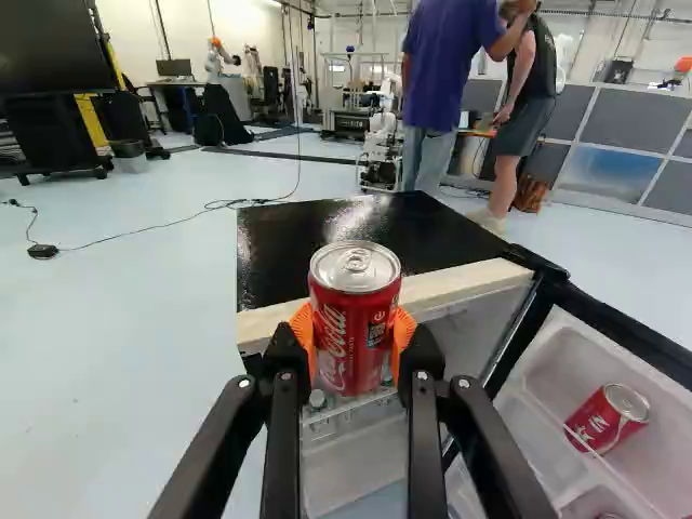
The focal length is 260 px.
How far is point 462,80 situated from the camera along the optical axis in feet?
4.938

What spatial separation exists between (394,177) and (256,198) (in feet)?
4.946

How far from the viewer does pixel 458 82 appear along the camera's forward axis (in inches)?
59.22

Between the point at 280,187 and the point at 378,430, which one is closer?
the point at 378,430

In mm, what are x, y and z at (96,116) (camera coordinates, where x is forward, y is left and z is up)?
(3565, 3707, 2233)

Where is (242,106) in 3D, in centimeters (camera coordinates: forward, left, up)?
(674.7, 298.5, 436.1)

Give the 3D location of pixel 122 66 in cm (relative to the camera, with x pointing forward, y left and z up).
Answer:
(471.0, 442.8, 390.8)

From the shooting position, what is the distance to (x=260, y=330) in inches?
11.59

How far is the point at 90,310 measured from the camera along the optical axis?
1.348 metres

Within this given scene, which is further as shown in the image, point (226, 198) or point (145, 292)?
point (226, 198)

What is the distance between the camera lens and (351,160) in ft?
13.989

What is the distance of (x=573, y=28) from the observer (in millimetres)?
5516

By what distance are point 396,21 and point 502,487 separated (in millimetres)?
8181

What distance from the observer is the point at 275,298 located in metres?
0.339

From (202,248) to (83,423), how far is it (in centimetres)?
124.3

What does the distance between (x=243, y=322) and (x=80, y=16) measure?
3.913 m

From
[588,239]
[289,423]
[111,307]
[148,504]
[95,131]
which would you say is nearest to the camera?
[289,423]

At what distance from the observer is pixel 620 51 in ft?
17.588

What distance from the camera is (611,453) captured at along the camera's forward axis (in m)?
0.332

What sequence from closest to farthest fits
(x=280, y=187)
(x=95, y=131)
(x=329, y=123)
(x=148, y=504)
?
(x=148, y=504)
(x=280, y=187)
(x=95, y=131)
(x=329, y=123)

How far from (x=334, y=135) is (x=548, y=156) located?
4.165 meters

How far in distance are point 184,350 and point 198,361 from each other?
0.107m

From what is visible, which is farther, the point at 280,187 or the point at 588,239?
the point at 280,187
